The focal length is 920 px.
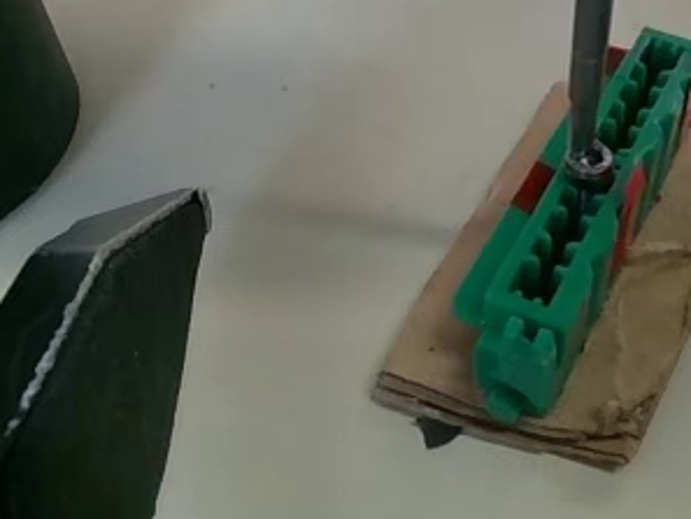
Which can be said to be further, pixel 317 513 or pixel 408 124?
pixel 408 124

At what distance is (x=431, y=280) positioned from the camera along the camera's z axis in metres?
0.10

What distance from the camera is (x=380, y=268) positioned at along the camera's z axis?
0.11 metres

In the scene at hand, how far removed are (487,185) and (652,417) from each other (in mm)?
35

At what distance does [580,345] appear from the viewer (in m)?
0.09

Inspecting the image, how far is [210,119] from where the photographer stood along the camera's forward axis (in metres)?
0.12

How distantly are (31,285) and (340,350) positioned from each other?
1.31 inches

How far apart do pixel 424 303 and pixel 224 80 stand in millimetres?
48

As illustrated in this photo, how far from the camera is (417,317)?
0.10 m

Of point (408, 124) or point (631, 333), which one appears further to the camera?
point (408, 124)

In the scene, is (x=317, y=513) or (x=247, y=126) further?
(x=247, y=126)

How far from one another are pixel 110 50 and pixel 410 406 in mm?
72

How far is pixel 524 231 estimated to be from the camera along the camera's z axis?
0.300 ft

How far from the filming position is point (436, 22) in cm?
13.0

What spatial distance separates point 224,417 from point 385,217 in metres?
0.03

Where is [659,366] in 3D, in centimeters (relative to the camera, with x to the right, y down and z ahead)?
(3.3, 1.1, 9.4)

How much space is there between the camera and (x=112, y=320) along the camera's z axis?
8.2 centimetres

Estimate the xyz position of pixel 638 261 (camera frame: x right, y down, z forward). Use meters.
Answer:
(0.033, 0.000, 0.103)

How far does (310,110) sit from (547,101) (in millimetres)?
32

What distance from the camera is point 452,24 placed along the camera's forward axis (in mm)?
130

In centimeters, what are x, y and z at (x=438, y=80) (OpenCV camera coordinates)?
(1.3, -2.5, 12.3)
